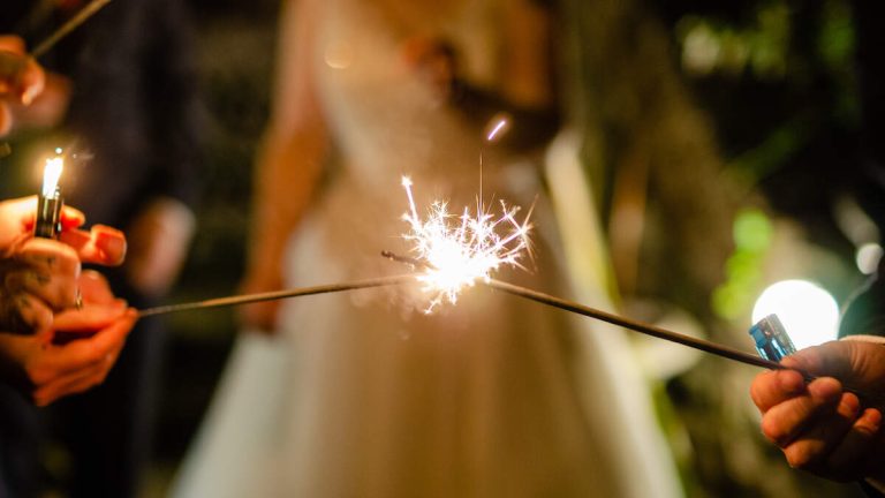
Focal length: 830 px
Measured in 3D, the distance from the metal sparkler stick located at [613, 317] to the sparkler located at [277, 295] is 27.1 cm.
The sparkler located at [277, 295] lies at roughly 68.2 cm from the camera.
